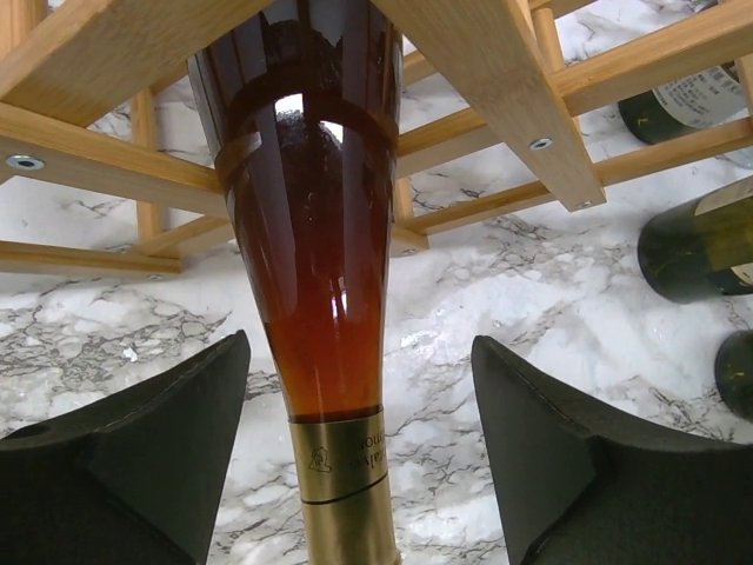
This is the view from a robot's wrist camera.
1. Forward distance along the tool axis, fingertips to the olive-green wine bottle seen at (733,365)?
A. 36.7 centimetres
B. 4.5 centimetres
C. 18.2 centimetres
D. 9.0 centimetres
D. 9.0 centimetres
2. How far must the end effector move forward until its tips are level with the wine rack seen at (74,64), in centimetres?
1.7 centimetres
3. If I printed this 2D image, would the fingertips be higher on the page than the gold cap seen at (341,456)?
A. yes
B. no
A. yes
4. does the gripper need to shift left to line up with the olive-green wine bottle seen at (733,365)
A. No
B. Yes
A. No
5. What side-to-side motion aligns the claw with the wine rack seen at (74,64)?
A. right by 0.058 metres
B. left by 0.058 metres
B. left by 0.058 metres
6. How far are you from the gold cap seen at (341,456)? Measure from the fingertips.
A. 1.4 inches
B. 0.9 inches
A. 1.4 inches
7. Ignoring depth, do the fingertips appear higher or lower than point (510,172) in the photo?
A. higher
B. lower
B. lower
